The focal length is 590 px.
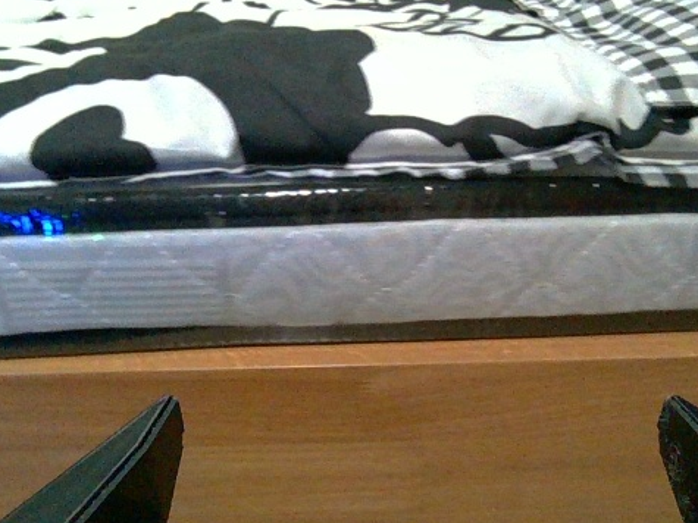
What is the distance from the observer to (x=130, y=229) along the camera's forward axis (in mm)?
266

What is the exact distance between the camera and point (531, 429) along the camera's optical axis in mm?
295

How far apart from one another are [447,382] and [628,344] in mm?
95

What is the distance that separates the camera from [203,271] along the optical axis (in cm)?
27.5

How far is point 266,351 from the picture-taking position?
0.934 ft

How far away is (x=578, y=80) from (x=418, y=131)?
0.273 ft

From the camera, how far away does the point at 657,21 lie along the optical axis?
36.1 cm

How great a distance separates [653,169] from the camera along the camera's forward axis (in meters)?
0.270

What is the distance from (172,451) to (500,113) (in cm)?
22.7

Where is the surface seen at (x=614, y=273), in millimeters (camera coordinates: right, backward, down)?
(133, -287, 6)

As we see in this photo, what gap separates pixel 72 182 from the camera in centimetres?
26.3

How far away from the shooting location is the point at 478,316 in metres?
0.295

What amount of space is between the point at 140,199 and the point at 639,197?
229mm

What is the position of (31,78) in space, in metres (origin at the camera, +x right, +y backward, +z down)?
(-0.156, -0.295, -0.090)

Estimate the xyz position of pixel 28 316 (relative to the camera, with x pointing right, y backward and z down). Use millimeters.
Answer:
(-152, -281, 26)

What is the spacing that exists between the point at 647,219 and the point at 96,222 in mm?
254

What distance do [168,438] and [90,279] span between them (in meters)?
0.206

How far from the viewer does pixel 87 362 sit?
28.0 cm
